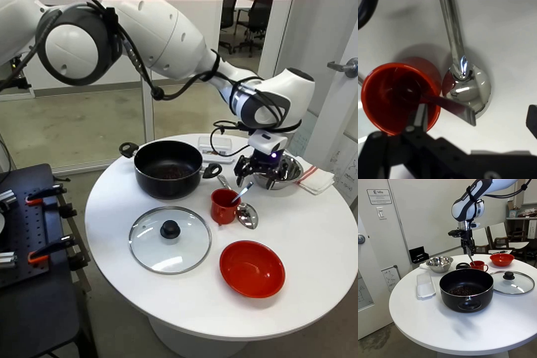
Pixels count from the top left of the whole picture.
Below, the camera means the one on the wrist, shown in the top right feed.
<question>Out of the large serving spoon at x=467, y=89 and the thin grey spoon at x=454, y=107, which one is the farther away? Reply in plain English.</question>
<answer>The large serving spoon lies farther out.</answer>
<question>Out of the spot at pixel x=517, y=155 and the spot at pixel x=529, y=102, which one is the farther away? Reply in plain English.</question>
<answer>The spot at pixel x=529, y=102 lies farther out.</answer>
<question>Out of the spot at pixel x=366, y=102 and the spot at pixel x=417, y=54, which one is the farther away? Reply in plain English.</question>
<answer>The spot at pixel x=417, y=54 lies farther out.</answer>
